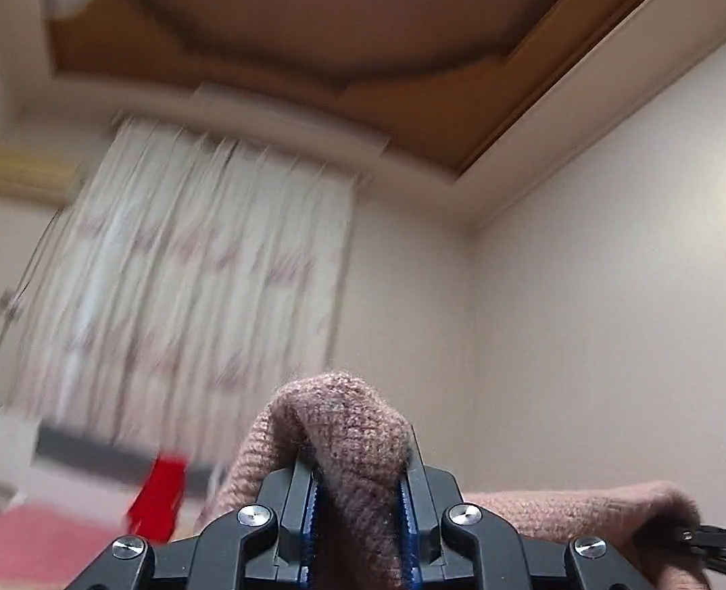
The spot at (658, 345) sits 1.40 meters from the camera.
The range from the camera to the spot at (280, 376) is 2.13 meters.
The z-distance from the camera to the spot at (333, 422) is 0.10 meters.
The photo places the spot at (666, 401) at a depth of 1.29 meters.
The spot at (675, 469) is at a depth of 1.14 meters.
